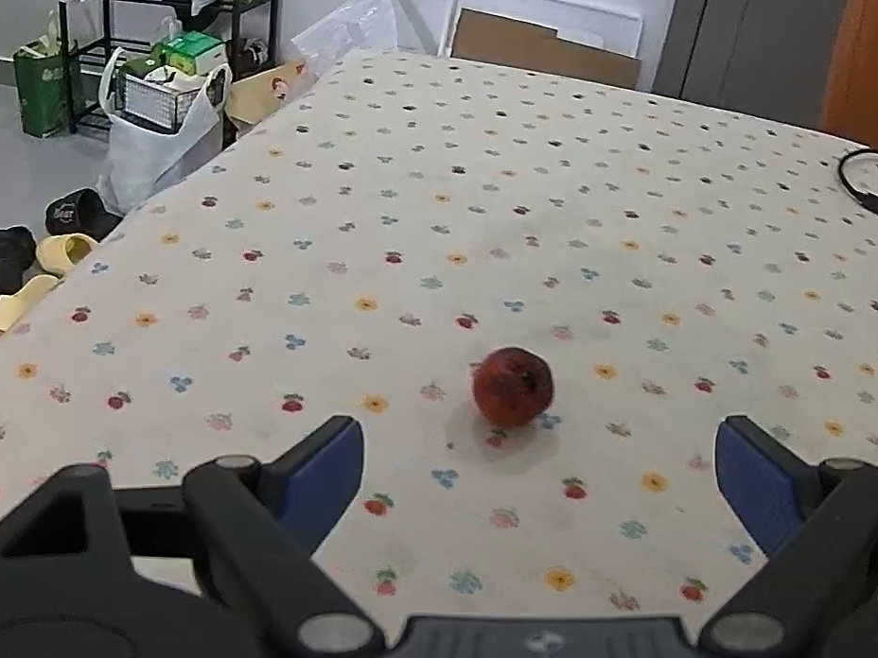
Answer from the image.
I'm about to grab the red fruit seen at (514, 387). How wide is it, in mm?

25 millimeters.

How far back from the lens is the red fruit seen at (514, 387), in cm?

20.7 centimeters.

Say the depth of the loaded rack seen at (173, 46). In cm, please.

144.9 centimeters.

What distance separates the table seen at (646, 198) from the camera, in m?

0.366 meters.

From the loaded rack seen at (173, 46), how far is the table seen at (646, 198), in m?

1.504 meters.

